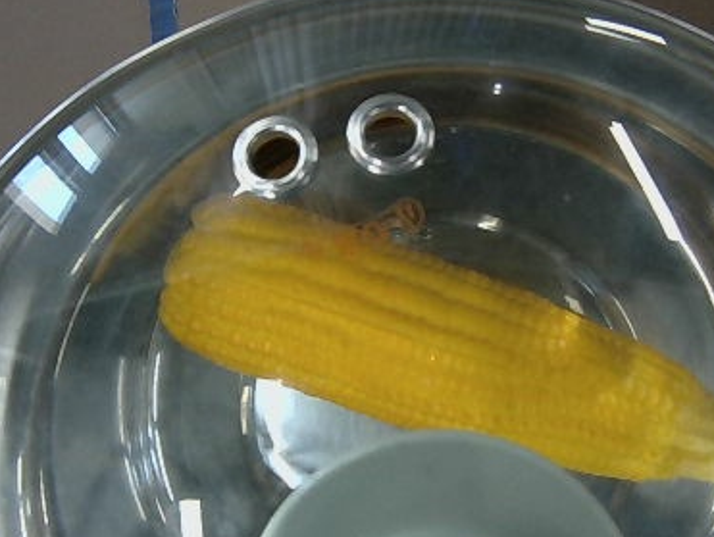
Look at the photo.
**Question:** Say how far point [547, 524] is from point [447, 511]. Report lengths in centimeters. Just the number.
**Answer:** 1.8

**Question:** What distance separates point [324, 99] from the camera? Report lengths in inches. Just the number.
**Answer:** 8.4

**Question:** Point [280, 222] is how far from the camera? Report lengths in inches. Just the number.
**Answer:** 9.5

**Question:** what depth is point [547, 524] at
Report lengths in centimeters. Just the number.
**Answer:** 15.6

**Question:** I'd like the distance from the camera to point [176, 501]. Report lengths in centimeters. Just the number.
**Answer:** 27.4

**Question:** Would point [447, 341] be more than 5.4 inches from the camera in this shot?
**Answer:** yes

